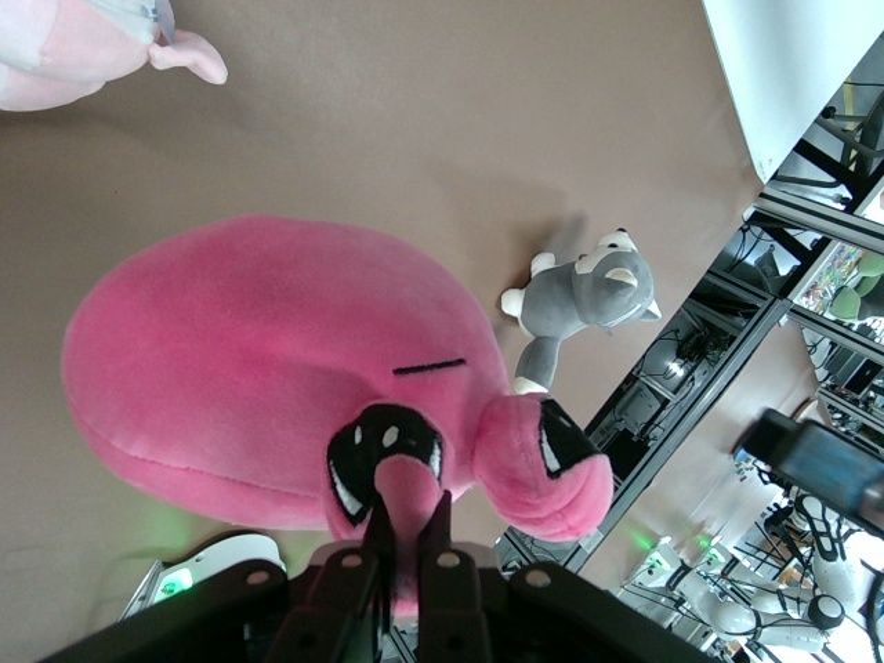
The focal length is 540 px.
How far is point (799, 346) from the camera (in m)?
1.87
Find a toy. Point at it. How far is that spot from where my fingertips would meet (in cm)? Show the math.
Where the fingertips would meet: pixel (412, 539), depth ~ 16.4 cm
Toy: pixel (263, 359), depth ~ 18.7 cm
Ahead = object depth - fingertip depth = 18.7 - 16.4 = 2.3 cm
Right of the fingertips ~ -5.4 cm
Down from the fingertips ~ -5.4 cm
Distance = sqrt(ahead**2 + right**2 + down**2) = sqrt(2.3**2 + (-5.4)**2 + (-5.4)**2) = 8.0 cm
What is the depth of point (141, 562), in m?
0.63
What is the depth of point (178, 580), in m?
0.65
